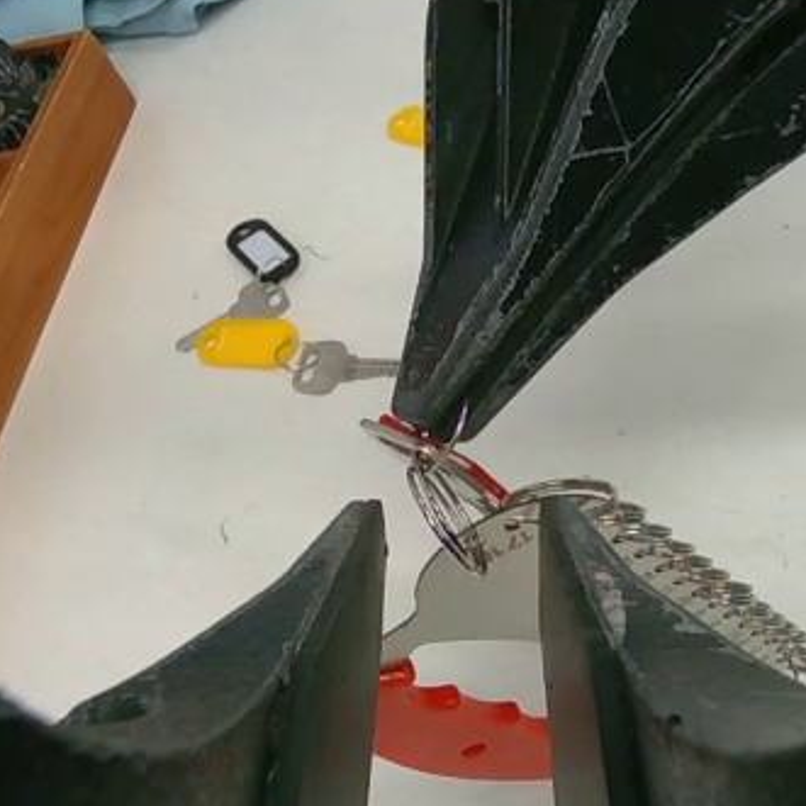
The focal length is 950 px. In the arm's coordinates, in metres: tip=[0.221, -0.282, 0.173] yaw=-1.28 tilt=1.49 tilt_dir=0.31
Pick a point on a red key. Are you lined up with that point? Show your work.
Red key: pixel (463, 736)
Spot straight below the gripper: (485, 559)
Error right in the picture ≈ -0.028 m
Error up in the picture ≈ -0.006 m
Picture right, in the arm's axes = (cos(yaw), sin(yaw)) = (cos(-1.28), sin(-1.28)) = (0.287, -0.958)
Picture up, in the arm's axes = (-sin(yaw), cos(yaw)) = (0.958, 0.287)
Move = error right × picture right + error up × picture up = -0.028 × (0.287, -0.958) + (-0.006) × (0.958, 0.287) = (-0.014, 0.025) m
Target = tip + move = (0.221, -0.282) + (-0.014, 0.025) = (0.207, -0.257) m
Length of the move = √((-0.014)² + 0.025²) = 0.029 m
Lined up (within 0.02 m)? 0.029 ≥ 0.02, so no
